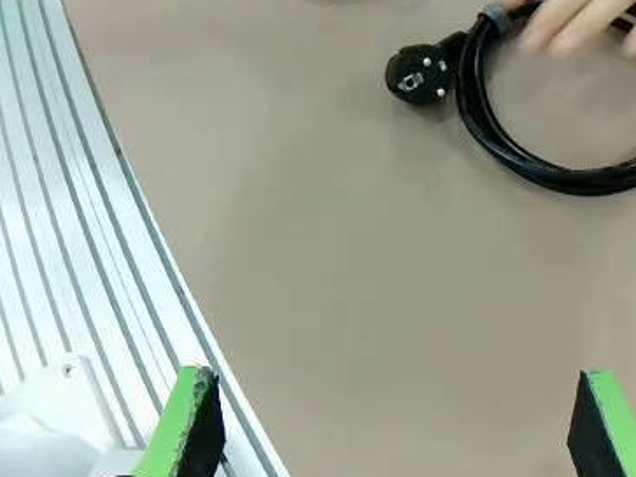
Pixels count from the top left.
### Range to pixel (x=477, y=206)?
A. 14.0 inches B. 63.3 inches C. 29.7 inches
A

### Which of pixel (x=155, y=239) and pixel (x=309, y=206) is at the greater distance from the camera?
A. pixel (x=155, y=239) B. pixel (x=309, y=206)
A

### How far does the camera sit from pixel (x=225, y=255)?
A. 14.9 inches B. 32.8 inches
A

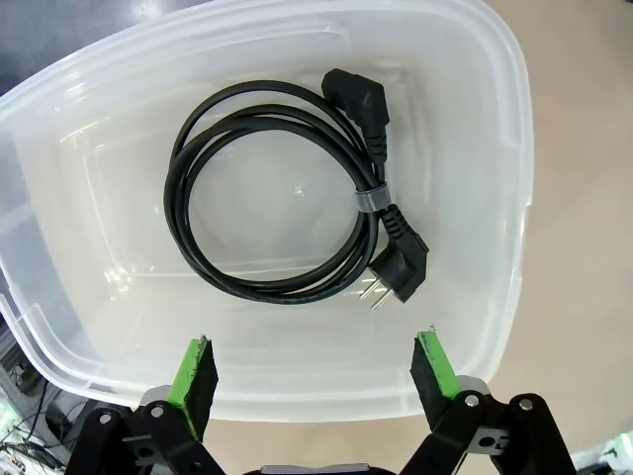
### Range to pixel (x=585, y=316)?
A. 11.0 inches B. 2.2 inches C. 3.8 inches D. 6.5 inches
A

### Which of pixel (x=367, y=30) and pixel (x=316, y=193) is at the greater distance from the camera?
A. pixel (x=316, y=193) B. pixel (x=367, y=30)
A

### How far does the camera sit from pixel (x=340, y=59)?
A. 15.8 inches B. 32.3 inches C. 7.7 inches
C

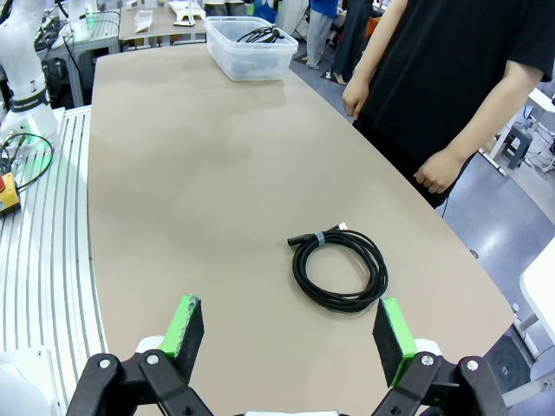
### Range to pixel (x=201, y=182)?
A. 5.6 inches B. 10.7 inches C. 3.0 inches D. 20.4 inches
D

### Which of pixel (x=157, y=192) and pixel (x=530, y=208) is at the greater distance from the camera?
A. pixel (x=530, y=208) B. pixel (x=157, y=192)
A

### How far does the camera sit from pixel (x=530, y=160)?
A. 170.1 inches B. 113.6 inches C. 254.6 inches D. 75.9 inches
B

